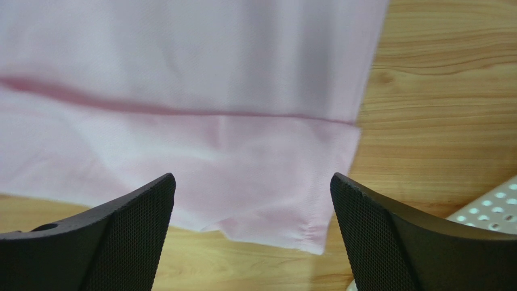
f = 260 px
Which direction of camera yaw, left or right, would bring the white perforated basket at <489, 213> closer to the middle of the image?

right

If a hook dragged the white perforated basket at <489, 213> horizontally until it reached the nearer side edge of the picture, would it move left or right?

right

